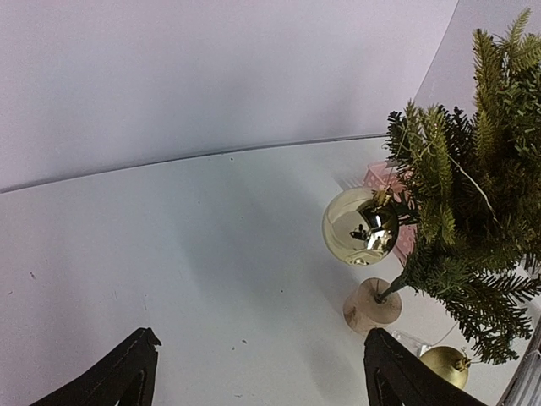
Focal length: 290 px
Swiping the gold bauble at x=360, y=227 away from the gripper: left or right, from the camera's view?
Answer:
right
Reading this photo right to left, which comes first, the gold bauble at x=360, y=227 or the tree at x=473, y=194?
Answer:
the tree
